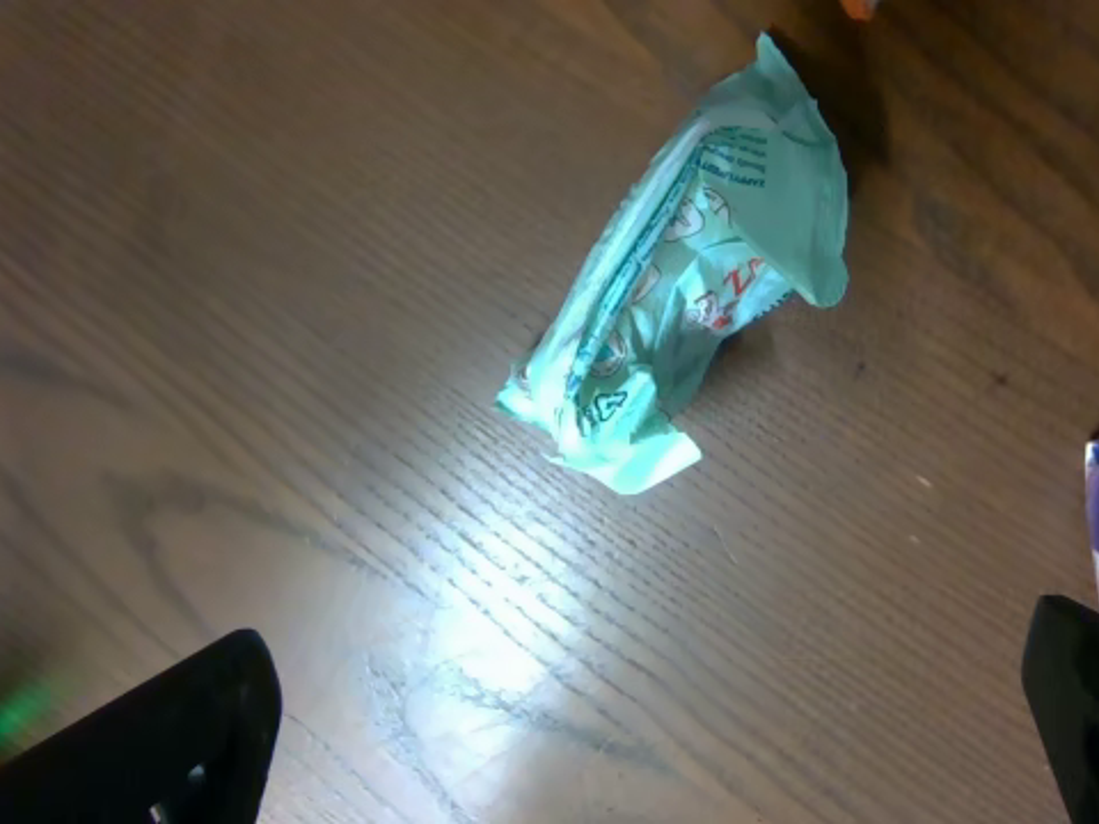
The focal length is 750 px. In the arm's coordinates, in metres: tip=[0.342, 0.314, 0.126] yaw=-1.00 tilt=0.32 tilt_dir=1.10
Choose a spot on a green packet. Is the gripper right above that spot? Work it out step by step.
Green packet: at (669, 287)
Where the gripper would land: (704, 459)
Offset right in the picture ~ -0.007 m
Offset up in the picture ~ 0.051 m
Picture right, in the arm's axes = (cos(yaw), sin(yaw)) = (cos(-1.00), sin(-1.00)) = (0.540, -0.841)
Picture up, in the arm's axes = (-sin(yaw), cos(yaw)) = (0.841, 0.540)
Move = offset right * picture right + offset up * picture up = -0.007 * (0.540, -0.841) + 0.051 * (0.841, 0.540) = (0.039, 0.033) m
New position = tip + move = (0.342, 0.314) + (0.039, 0.033) = (0.381, 0.347) m
Distance to move = sqrt(0.039**2 + 0.033**2) = 0.051 m
Lined up (within 0.02 m)? 0.051 >= 0.02, so no
